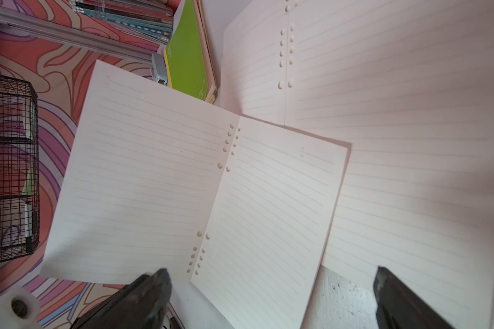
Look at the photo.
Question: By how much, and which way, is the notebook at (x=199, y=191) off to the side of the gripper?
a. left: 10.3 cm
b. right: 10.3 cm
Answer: a.

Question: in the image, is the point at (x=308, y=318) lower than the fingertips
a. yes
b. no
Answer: a.

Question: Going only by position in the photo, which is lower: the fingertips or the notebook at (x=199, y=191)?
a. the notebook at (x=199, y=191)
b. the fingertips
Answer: b.

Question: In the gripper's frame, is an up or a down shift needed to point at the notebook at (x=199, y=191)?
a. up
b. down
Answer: b.

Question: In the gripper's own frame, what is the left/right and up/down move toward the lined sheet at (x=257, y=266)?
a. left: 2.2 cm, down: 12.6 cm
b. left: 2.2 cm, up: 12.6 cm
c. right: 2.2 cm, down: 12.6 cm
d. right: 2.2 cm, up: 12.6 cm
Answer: a.

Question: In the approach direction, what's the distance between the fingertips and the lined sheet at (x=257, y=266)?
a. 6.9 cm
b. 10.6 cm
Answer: b.

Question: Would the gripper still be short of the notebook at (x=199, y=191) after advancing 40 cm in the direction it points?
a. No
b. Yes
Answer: a.

